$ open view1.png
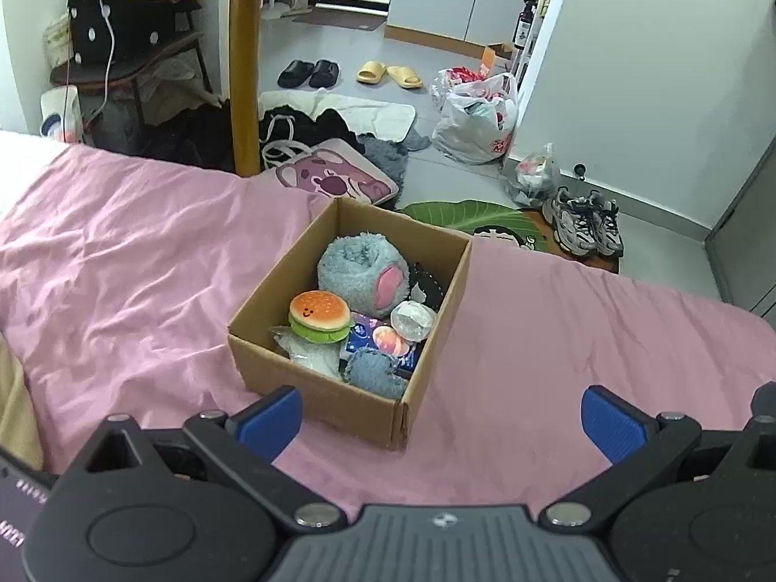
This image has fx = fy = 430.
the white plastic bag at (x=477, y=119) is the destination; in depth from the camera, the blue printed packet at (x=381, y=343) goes farther
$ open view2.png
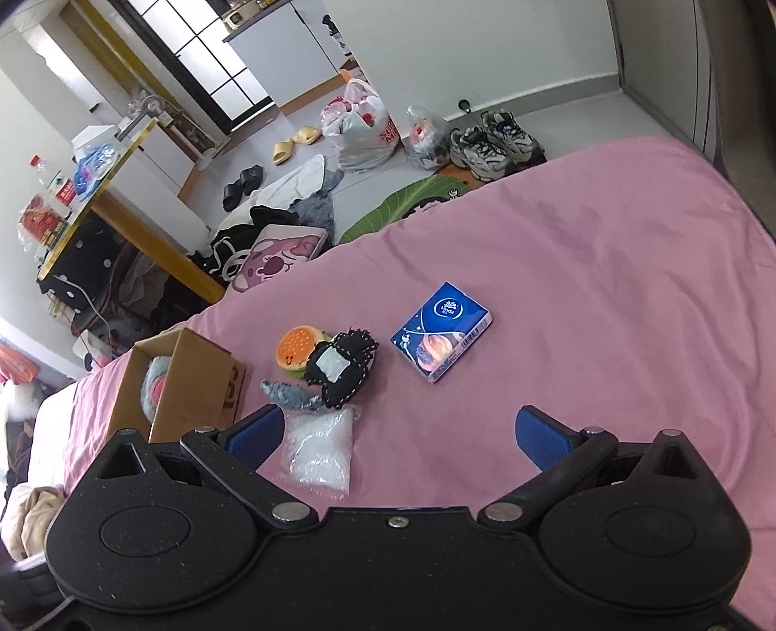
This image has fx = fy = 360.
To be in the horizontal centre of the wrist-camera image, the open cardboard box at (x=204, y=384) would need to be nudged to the right.
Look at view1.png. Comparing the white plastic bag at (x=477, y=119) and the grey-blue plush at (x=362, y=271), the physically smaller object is the grey-blue plush.
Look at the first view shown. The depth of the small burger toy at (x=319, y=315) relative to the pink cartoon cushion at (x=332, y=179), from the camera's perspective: closer.
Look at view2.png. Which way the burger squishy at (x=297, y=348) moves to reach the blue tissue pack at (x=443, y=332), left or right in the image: right.
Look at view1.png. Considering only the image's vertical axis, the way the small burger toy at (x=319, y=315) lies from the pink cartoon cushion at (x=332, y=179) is down.
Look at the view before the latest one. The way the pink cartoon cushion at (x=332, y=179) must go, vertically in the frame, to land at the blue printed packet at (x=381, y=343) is down.
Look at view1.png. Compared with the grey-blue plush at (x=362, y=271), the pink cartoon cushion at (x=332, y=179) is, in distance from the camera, farther.
